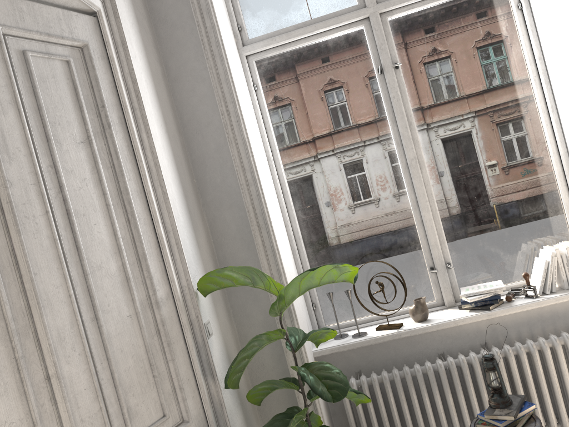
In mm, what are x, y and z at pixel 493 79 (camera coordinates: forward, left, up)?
(3047, -1290, 856)

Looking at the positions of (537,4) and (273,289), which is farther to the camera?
(537,4)

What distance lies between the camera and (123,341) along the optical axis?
187 cm

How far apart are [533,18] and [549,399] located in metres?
2.21

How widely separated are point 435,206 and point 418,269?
417 mm

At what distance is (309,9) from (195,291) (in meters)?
1.96

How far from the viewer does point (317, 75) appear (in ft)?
10.4

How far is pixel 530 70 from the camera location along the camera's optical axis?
300 cm

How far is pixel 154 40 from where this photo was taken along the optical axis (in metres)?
2.74

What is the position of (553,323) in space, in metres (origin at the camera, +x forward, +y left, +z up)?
(2.85, -1.55, -0.61)

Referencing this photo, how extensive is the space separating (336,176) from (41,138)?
1.88 meters

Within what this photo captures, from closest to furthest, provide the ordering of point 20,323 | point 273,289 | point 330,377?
point 20,323 → point 330,377 → point 273,289

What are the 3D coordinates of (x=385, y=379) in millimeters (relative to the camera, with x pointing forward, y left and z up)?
(2813, -576, -923)

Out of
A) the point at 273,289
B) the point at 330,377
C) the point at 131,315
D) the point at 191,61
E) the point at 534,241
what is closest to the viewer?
the point at 131,315

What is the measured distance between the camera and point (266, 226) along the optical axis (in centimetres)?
275

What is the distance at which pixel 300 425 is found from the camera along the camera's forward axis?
7.94ft

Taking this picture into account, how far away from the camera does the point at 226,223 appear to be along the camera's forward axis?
279 centimetres

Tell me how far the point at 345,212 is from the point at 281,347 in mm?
971

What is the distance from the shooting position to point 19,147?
1662mm

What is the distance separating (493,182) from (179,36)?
2080mm

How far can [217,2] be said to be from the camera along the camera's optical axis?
9.49 ft

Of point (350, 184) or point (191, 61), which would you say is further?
point (350, 184)
